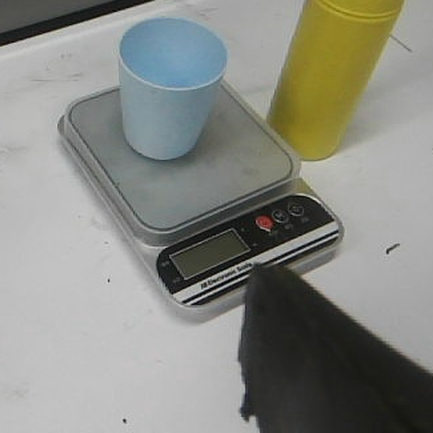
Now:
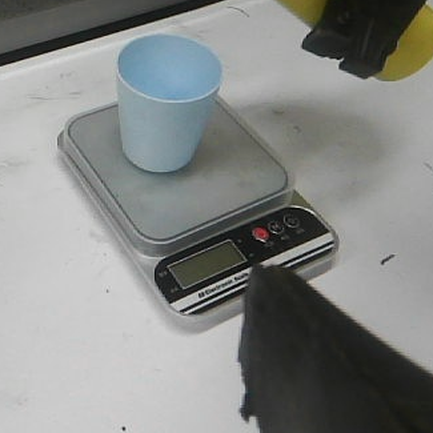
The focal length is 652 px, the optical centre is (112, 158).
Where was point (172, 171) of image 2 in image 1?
[175, 158]
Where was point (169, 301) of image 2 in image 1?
[171, 292]
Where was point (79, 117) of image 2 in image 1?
[80, 102]
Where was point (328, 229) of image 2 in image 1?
[333, 218]
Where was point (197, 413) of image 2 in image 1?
[199, 406]
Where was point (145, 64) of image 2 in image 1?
[149, 49]
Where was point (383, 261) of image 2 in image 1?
[387, 251]
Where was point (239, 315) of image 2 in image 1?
[241, 306]
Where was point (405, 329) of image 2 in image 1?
[409, 320]
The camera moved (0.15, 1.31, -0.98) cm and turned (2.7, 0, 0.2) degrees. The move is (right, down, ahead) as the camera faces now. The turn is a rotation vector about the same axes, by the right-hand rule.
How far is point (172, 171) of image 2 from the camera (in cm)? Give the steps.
Match in image 1: (175, 158)
Lens distortion: small
Without the rotation = (175, 158) rotated by (-2.7, 0, -0.2) degrees = (175, 189)
Shift in y = 189 - 171 = 18 px
Pixels from centre = 189 - 158 = 31 px
Depth = (focal length * move down - pixels from centre * move ahead) / shift = (652 * 1.31 - 31 * (-0.98)) / 18 = (854.12 - (-30.38)) / 18 = 884.5 / 18 = 49.1 cm
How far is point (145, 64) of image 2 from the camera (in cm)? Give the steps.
Match in image 1: (149, 49)
Lens distortion: small
Without the rotation = (149, 49) rotated by (-2.7, 0, -0.2) degrees = (148, 80)
Shift in y = 80 - 64 = 16 px
Pixels from centre = 80 - 158 = -78 px
Depth = (focal length * move down - pixels from centre * move ahead) / shift = (652 * 1.31 - (-78) * (-0.98)) / 16 = (854.12 - 76.44) / 16 = 777.68 / 16 = 48.6 cm
